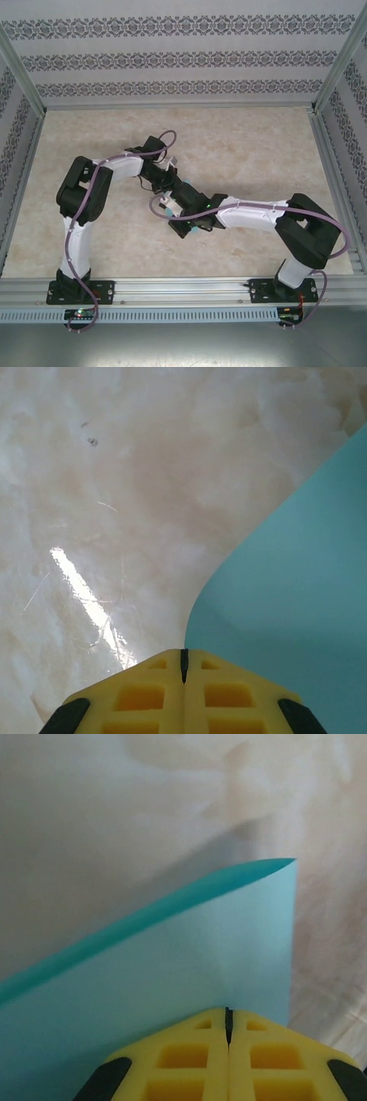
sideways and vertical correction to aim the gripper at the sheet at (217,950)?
Move 0.003 m to the left and 0.027 m up.
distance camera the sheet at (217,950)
The depth is 0.083 m.
